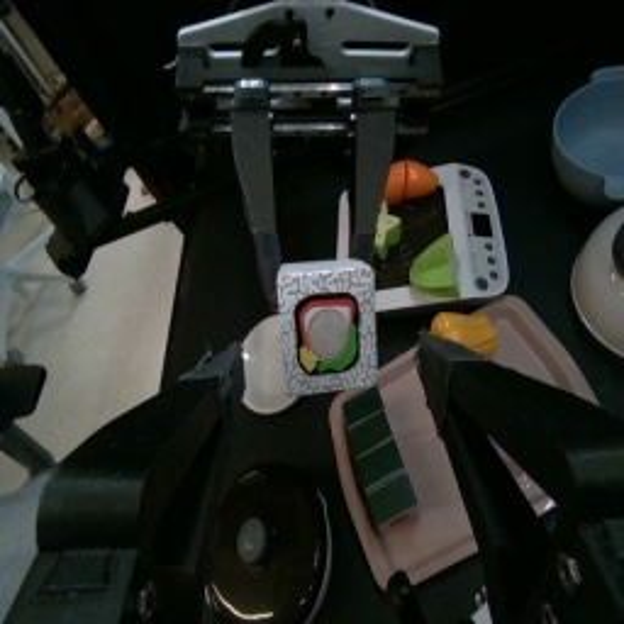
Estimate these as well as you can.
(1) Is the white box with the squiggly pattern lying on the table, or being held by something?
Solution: Held by the far gripper
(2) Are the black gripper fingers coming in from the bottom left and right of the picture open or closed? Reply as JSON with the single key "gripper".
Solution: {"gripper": "open"}
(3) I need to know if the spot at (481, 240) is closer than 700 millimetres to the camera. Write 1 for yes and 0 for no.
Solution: 1
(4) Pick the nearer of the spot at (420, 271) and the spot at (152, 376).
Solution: spot at (420, 271)
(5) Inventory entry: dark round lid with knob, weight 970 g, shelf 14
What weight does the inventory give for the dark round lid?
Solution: 970 g
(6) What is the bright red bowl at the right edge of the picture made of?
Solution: The bowl at the right edge is blue, not red.
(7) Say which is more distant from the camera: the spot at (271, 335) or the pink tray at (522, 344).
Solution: spot at (271, 335)
